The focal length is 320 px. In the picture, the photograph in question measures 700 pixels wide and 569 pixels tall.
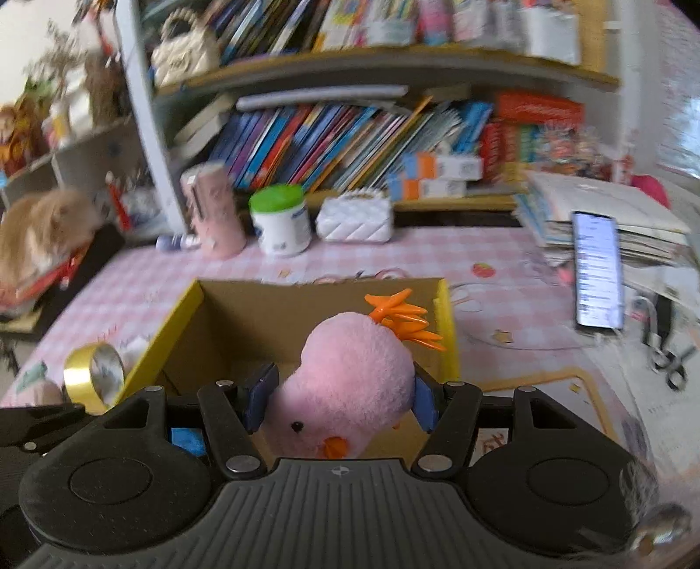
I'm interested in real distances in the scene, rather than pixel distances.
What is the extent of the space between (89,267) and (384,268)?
2.125 feet

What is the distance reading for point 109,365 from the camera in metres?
0.351

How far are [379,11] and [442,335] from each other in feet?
1.862

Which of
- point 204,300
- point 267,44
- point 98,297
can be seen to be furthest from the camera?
point 98,297

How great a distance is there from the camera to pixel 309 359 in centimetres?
11.8

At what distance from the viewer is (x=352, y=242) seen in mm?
568

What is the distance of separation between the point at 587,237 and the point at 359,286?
0.322 meters

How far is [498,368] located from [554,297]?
0.171 metres

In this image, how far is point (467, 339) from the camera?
364 millimetres

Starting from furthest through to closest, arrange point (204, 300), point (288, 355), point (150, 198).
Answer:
point (150, 198) → point (288, 355) → point (204, 300)

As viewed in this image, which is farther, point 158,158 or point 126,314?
point 158,158

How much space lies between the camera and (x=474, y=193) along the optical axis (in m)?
0.586

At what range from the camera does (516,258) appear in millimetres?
483

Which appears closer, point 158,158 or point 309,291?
point 309,291

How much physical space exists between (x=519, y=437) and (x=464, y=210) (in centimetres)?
60.7

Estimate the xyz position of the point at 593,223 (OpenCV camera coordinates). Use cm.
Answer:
(34.6, -9.1, 33.6)

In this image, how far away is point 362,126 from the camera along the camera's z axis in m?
0.570

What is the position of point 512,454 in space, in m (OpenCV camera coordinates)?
(0.036, 0.034, 0.055)

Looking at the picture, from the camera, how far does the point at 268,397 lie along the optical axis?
116mm

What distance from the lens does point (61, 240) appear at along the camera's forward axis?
51.7 cm

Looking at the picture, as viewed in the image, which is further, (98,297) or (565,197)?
(98,297)

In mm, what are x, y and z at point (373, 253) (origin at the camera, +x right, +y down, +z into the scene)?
(59, -61, 532)

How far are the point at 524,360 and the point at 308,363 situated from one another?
0.311 m
